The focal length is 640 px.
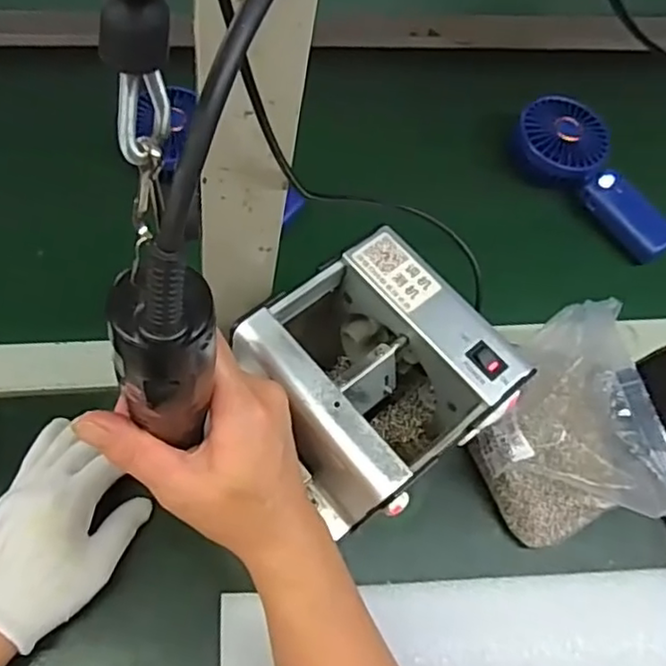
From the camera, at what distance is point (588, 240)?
671mm

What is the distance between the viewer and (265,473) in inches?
11.48

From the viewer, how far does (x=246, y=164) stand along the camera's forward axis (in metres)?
0.27

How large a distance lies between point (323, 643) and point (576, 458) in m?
0.24

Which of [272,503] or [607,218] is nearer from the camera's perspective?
[272,503]

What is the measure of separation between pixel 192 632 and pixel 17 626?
0.356 feet

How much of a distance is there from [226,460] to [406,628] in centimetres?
21.9

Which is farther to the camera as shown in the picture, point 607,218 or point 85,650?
point 607,218

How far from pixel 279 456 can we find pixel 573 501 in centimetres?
25.4

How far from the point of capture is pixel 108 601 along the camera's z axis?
0.41 metres

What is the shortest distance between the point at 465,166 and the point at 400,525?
416 mm

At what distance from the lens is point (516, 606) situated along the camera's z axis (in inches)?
17.70

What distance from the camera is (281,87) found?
24.1 centimetres

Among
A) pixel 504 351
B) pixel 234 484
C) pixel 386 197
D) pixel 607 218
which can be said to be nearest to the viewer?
pixel 234 484

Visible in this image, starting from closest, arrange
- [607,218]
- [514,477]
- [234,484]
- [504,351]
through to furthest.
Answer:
[234,484]
[504,351]
[514,477]
[607,218]

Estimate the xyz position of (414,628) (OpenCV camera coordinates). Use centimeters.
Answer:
(4.9, 19.2, 43.1)

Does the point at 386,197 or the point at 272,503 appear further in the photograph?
the point at 386,197

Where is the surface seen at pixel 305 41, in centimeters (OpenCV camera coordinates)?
(-1.1, -10.3, 22.3)

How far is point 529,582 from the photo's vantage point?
0.46 meters

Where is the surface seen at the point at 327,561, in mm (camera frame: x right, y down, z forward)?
(-5, 116, 329)

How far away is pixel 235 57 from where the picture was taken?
0.506ft

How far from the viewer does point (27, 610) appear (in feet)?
1.17

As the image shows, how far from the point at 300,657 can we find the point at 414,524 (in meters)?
0.17
